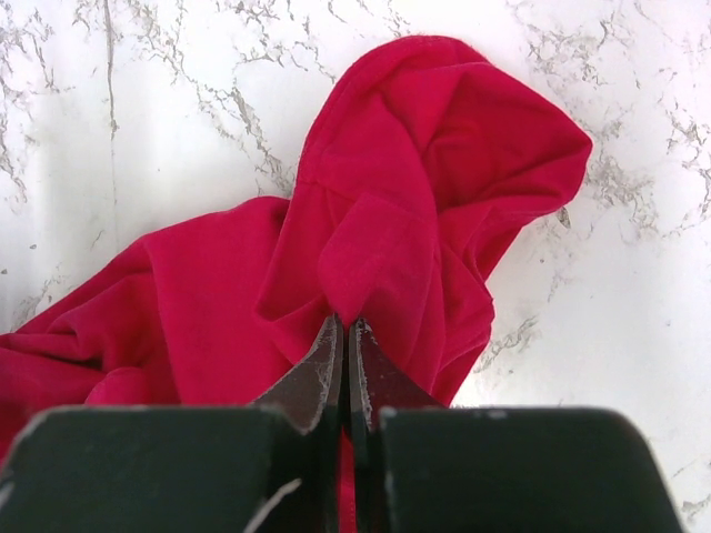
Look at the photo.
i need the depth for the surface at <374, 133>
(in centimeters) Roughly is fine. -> 19 centimeters.
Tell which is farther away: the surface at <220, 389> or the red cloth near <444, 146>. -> The red cloth near <444, 146>.
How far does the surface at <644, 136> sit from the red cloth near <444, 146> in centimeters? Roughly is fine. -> 10 centimeters.
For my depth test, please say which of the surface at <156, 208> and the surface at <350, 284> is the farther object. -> The surface at <156, 208>.
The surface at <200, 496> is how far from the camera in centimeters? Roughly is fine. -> 3 centimeters.
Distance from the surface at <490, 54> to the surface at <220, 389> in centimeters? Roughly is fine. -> 21 centimeters.
